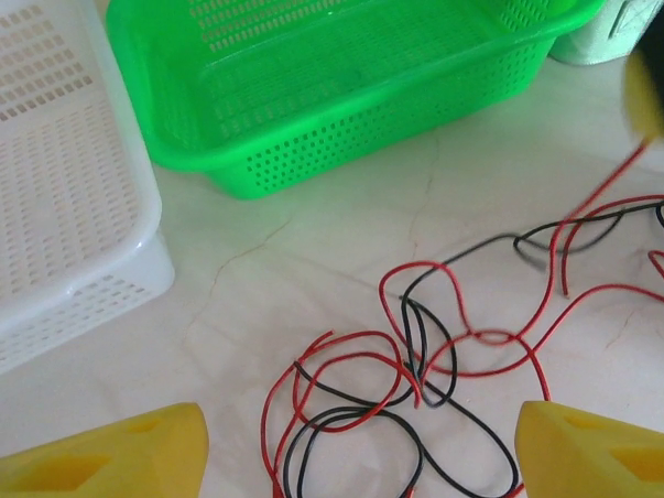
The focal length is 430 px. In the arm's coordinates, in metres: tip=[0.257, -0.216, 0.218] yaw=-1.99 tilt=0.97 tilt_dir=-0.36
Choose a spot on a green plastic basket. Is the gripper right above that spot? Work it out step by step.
Green plastic basket: at (260, 94)
Going straight down, the gripper lands at: (392, 478)
Offset right in the picture ≈ -0.112 m
Offset up in the picture ≈ 0.347 m
Picture right, in the arm's axes = (cos(yaw), sin(yaw)) = (cos(-1.99), sin(-1.99)) = (-0.407, -0.913)
Picture up, in the arm's axes = (-sin(yaw), cos(yaw)) = (0.913, -0.407)
Move = offset right × picture right + offset up × picture up = -0.112 × (-0.407, -0.913) + 0.347 × (0.913, -0.407) = (0.362, -0.039) m
New position = tip + move = (0.257, -0.216) + (0.362, -0.039) = (0.619, -0.255) m
Distance to move = √(0.362² + (-0.039)²) = 0.364 m
Lined up (within 0.02 m)? 0.364 ≥ 0.02, so no
